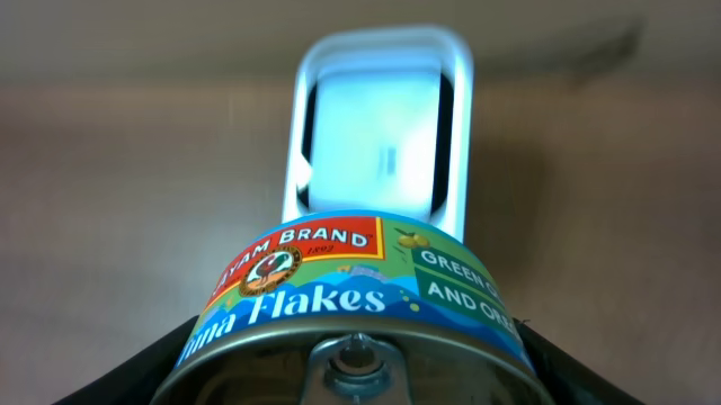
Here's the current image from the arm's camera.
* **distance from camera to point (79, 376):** 25 cm.
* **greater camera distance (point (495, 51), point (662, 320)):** Point (495, 51).
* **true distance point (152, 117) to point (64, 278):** 16 cm.
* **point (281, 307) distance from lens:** 6 cm.
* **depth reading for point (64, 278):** 29 cm.
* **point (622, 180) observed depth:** 21 cm.
